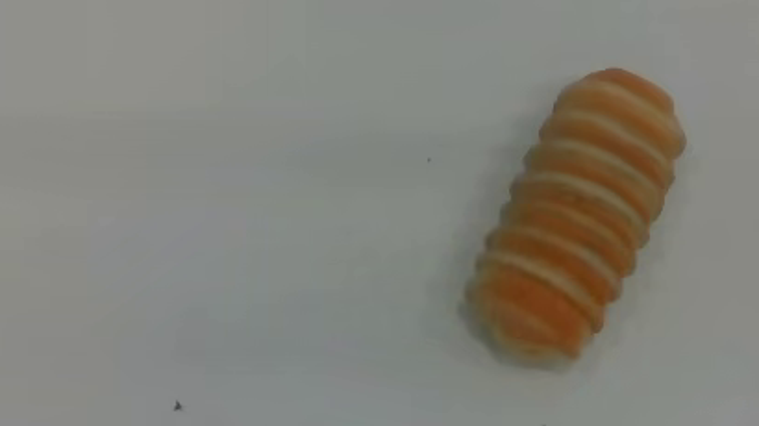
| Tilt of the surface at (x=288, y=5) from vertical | 90 degrees |
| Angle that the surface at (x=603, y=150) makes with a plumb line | 82 degrees |
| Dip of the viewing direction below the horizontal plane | 60 degrees |
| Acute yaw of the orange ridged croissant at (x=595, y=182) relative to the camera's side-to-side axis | 64 degrees |
